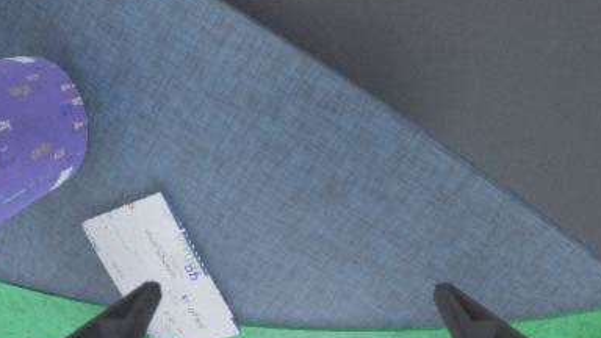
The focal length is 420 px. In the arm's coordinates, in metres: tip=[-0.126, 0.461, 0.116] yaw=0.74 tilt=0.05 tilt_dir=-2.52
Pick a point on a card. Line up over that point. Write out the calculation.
Card: at (166, 258)
Going straight down, the gripper lands at: (307, 195)
Gap right in the image ≈ -0.069 m
Gap up in the image ≈ -0.036 m
Image right, in the arm's axes = (cos(yaw), sin(yaw)) = (cos(0.74), sin(0.74)) = (0.738, 0.674)
Image up, in the arm's axes = (-sin(yaw), cos(yaw)) = (-0.674, 0.738)
Move = gap right · image right + gap up · image up = -0.069 · (0.738, 0.674) + (-0.036) · (-0.674, 0.738) = (-0.027, -0.073) m
Target = tip + move = (-0.126, 0.461) + (-0.027, -0.073) = (-0.153, 0.388) m
Distance to move = √((-0.027)² + (-0.073)²) = 0.078 m
Lined up before the move (within 0.02 m)? 0.078 ≥ 0.02, so no
